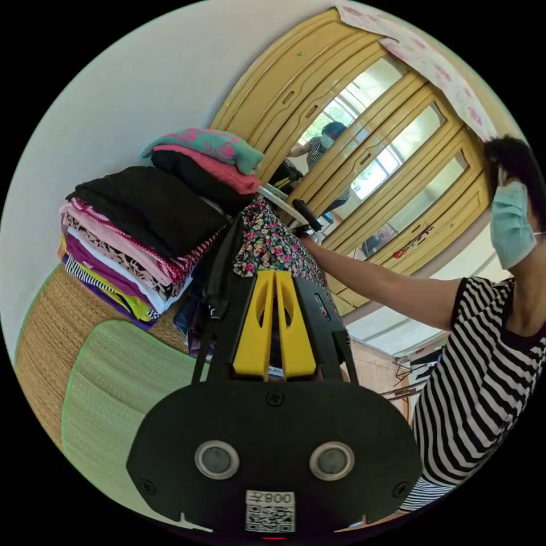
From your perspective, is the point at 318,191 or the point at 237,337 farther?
the point at 318,191

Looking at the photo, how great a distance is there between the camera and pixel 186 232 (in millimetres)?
218

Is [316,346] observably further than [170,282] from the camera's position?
No

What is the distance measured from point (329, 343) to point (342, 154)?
3.199 ft

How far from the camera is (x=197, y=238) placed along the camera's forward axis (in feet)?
0.791

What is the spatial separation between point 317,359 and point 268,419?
34 mm

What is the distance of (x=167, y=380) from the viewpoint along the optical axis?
359 millimetres

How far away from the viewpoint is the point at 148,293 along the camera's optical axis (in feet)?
0.851

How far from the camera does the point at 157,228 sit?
17.9 cm

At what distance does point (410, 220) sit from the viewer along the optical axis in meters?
0.869

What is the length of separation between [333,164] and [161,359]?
1149 mm

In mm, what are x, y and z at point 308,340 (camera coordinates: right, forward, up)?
(15, 73, -30)

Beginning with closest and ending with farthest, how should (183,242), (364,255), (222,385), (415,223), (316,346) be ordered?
(222,385), (316,346), (183,242), (415,223), (364,255)

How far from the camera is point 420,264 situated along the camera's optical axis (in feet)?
3.331

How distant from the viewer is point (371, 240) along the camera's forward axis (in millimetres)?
1051

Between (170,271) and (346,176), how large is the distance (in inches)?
37.68

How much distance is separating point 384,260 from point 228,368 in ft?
4.398

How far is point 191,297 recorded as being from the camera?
0.450m

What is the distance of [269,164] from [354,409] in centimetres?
91.3

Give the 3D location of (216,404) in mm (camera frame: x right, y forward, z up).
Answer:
(-21, 43, -45)

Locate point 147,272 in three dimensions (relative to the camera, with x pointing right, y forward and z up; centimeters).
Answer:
(-21.6, 21.6, 0.8)

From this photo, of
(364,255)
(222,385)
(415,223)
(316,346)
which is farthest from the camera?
(364,255)
